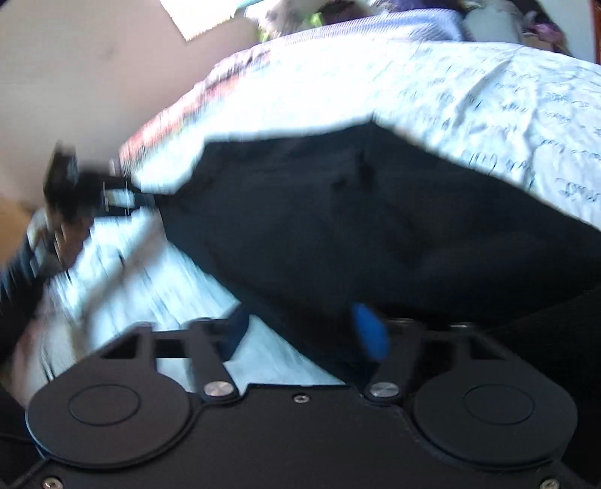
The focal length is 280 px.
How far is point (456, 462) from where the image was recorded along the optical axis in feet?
0.109

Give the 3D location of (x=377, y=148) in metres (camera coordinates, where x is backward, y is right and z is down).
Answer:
(-0.265, 0.074, -0.098)

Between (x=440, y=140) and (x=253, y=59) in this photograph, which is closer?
(x=440, y=140)

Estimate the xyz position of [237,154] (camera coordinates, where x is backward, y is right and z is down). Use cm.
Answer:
(-39.4, -10.0, -13.6)

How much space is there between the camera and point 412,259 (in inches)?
7.01

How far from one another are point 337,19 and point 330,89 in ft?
8.020

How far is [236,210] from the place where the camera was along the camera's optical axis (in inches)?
12.05

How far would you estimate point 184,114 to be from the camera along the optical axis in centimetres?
101.7

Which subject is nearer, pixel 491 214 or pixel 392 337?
pixel 392 337

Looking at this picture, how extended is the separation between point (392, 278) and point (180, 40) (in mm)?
2489

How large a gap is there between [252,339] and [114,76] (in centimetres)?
235.0

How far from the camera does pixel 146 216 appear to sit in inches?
17.51

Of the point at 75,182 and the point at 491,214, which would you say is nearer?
the point at 491,214

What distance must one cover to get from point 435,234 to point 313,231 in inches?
3.94

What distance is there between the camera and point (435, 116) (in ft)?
0.944

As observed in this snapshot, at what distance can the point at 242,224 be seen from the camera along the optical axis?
0.286 m

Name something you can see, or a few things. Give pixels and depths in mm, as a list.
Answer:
- pants [357,225]: 217 mm

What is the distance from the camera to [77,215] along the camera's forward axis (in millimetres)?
297
